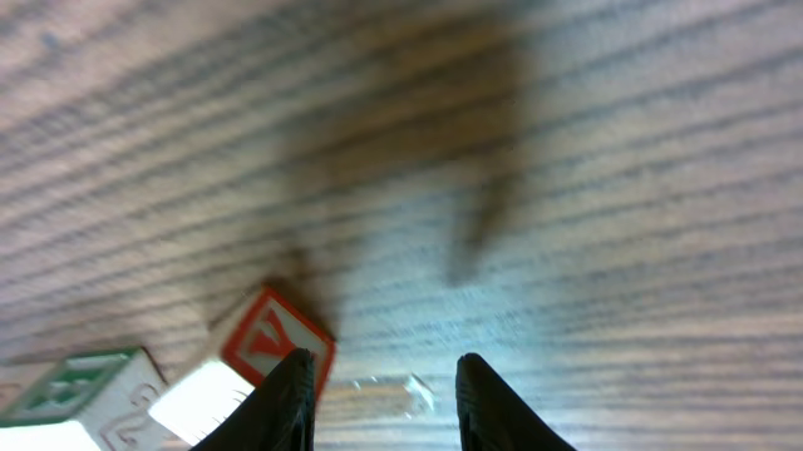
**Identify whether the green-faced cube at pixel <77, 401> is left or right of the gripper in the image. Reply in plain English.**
For alignment with the green-faced cube at pixel <77, 401>, the direction of travel is left.

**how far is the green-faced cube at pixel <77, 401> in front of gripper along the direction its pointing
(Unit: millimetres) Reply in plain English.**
The axial distance from the jaws to the green-faced cube at pixel <77, 401> is 11 mm.

